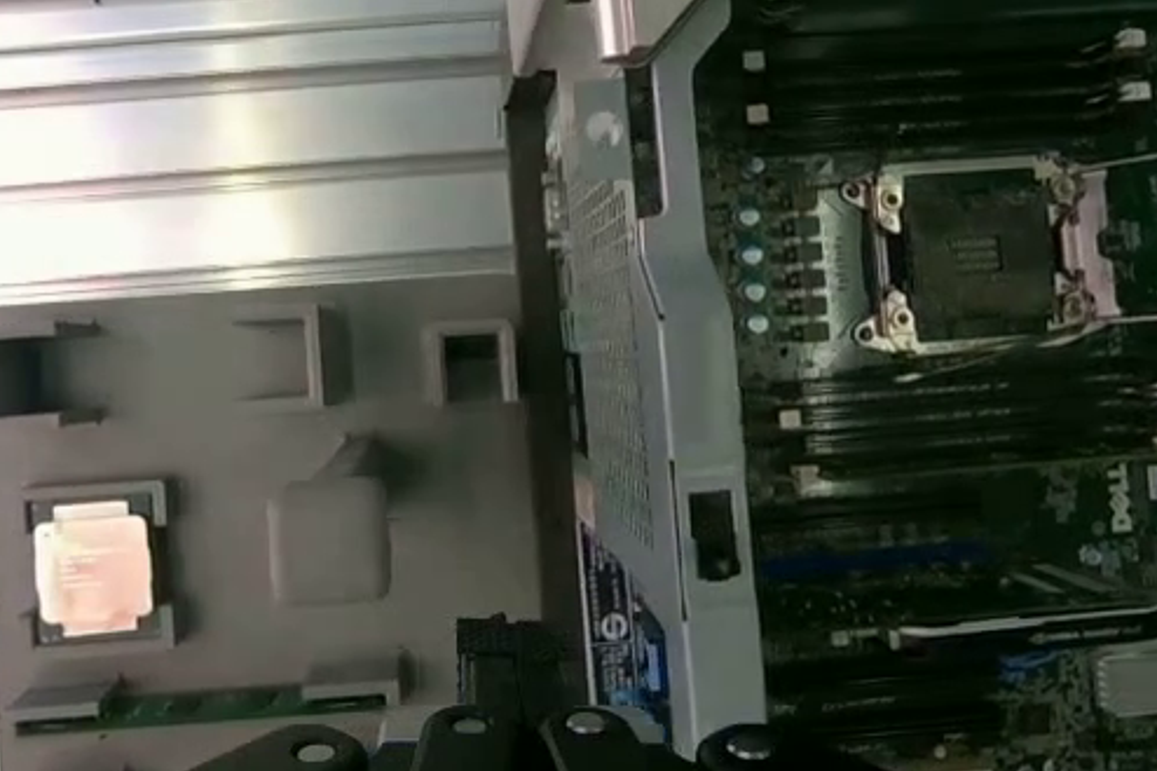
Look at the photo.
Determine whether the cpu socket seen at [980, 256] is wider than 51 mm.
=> yes
